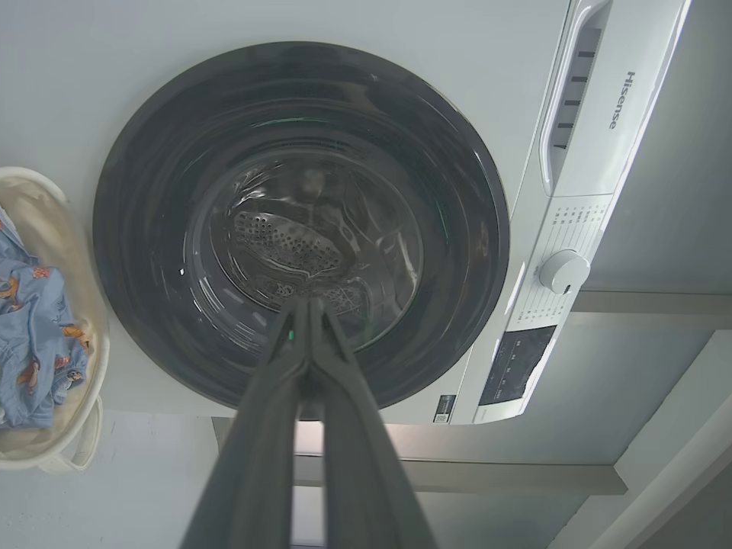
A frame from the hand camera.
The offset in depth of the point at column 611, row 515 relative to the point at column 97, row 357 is 174cm.
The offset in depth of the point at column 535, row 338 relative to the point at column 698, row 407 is -126cm.
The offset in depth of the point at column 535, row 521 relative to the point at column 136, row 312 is 196cm.
